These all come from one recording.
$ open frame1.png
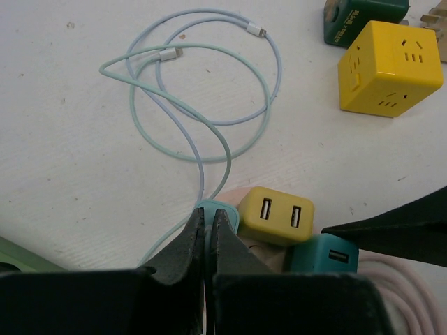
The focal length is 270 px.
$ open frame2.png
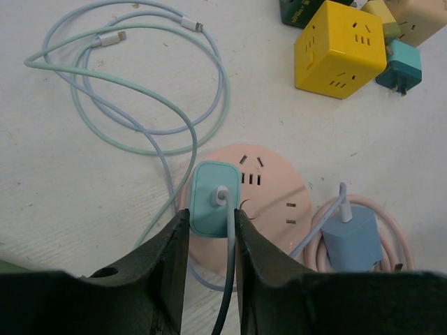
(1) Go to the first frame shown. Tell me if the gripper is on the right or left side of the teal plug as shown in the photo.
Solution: Left
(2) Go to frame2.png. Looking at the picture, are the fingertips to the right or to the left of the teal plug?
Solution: Left
